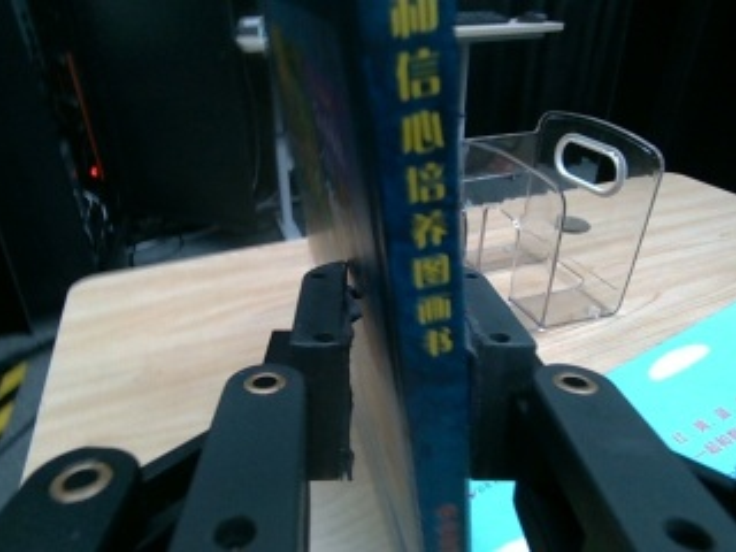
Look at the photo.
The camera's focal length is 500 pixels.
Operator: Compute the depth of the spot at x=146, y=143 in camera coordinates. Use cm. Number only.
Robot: 177.1
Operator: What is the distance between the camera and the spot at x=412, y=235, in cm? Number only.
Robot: 6.0
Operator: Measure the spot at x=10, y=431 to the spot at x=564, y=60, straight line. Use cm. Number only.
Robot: 258.8
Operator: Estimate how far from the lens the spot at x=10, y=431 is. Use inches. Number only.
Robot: 43.7
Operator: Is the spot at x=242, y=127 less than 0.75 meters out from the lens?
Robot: Nope
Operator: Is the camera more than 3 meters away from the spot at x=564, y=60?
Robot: Nope
